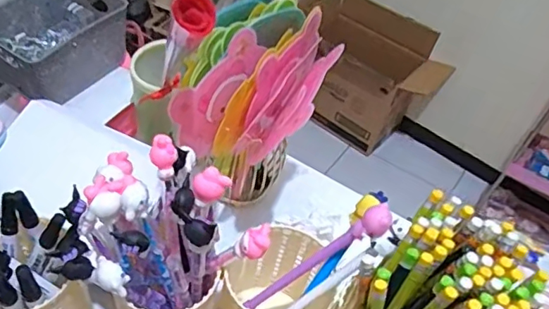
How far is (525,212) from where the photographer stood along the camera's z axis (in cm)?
186.4

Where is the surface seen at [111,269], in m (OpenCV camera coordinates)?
(-0.101, 0.071, 0.314)

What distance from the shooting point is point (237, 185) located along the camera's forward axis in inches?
20.64

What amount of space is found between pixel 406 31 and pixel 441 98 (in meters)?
0.260

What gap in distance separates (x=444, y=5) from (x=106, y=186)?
173.3 cm

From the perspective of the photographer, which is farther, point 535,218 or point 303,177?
point 535,218

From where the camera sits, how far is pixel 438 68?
75.49 inches

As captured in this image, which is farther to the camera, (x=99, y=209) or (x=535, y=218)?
(x=535, y=218)

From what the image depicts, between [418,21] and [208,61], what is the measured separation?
164.2 centimetres

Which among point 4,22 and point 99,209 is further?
point 4,22

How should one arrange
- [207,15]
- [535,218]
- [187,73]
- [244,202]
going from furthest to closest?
[535,218] > [244,202] > [187,73] > [207,15]

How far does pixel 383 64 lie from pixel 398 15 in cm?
18.6

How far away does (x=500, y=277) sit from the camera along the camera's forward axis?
321mm

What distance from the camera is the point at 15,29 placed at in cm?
56.9

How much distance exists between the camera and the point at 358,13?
6.763ft

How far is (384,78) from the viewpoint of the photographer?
1.919m

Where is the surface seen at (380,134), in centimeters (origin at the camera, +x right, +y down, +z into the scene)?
(36.7, -6.6, 203.7)

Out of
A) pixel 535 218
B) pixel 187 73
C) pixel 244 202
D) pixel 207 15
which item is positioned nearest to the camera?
pixel 207 15

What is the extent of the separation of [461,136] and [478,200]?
0.227 m

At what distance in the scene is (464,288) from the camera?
0.311 meters

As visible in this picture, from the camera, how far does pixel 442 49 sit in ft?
6.380

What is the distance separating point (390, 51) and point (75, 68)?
1.652m

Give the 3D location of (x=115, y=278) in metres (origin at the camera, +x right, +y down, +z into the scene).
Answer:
(-0.098, 0.077, 0.311)
